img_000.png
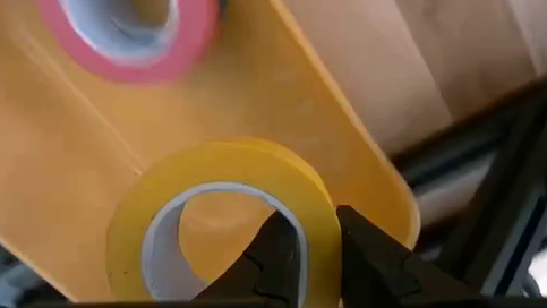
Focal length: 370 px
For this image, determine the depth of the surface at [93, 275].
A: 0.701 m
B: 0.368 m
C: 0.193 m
C

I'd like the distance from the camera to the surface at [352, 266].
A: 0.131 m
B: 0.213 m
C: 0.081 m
C

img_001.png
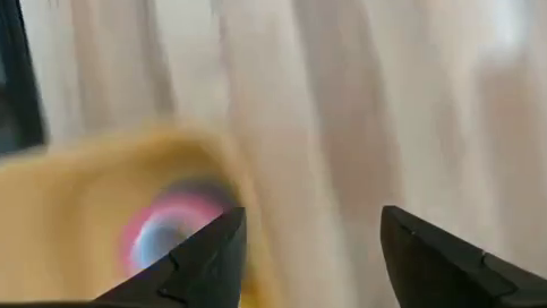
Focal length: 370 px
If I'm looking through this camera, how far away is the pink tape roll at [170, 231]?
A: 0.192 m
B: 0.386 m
A

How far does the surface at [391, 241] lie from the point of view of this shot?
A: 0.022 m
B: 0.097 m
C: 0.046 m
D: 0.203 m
B

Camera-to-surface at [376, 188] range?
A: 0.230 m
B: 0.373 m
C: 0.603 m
A

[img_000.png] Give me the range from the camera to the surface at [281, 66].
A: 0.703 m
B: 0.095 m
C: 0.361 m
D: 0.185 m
D

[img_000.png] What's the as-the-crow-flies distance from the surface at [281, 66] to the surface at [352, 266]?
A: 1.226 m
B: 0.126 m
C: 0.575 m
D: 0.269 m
B

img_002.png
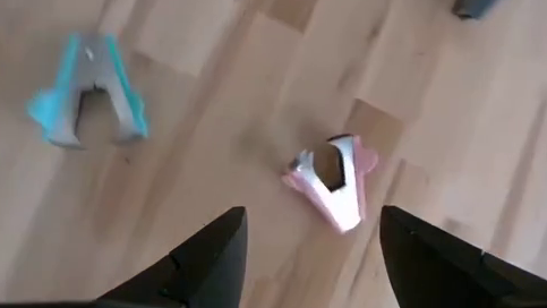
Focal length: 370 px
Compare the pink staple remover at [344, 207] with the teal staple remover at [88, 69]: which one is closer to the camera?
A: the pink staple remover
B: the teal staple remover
B

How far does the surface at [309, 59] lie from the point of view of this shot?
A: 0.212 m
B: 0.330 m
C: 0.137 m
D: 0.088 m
A

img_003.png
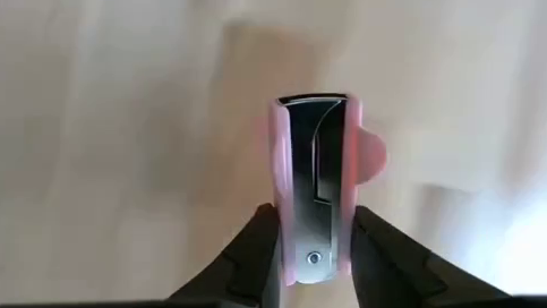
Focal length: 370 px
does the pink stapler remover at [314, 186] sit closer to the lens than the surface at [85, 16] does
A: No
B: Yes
B

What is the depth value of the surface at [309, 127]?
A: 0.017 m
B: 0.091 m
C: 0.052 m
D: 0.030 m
B

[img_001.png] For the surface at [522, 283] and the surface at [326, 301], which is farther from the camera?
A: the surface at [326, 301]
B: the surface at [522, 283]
A

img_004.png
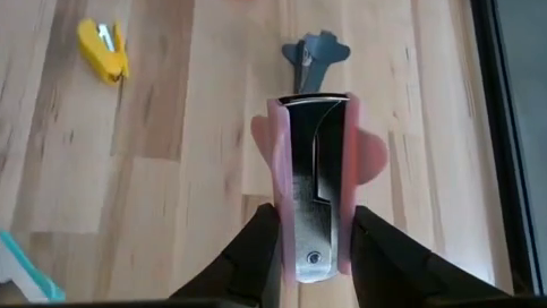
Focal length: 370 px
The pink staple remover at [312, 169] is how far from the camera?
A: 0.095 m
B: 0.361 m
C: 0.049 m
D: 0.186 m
A

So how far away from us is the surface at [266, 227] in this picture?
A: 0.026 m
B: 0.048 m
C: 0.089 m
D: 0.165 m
C

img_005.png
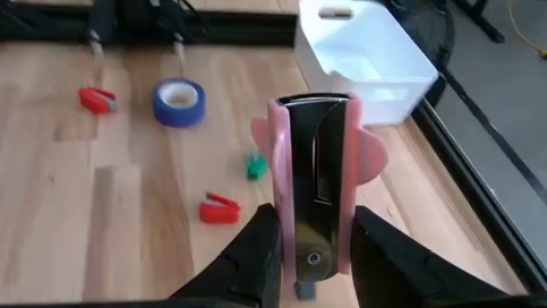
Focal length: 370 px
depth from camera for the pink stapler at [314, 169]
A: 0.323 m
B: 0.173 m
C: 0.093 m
C

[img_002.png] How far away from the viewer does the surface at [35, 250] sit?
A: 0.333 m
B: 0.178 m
B

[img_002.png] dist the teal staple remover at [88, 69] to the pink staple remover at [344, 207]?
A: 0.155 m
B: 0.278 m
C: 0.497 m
A

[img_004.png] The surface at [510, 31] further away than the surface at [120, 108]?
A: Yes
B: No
A

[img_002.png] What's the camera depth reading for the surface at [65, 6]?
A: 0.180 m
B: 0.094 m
A

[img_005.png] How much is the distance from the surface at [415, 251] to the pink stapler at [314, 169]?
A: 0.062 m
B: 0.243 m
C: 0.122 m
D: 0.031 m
D

